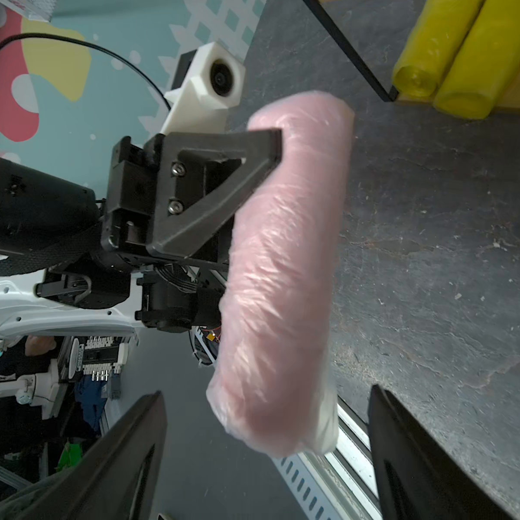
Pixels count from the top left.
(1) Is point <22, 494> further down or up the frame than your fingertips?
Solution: down
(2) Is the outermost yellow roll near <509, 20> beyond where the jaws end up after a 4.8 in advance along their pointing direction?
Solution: yep
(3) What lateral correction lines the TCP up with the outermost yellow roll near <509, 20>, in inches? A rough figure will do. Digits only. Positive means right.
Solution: 8
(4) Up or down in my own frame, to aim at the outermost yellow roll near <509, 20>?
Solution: up
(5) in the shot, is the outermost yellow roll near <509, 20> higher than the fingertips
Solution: yep
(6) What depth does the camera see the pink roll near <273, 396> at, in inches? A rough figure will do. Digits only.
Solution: 4
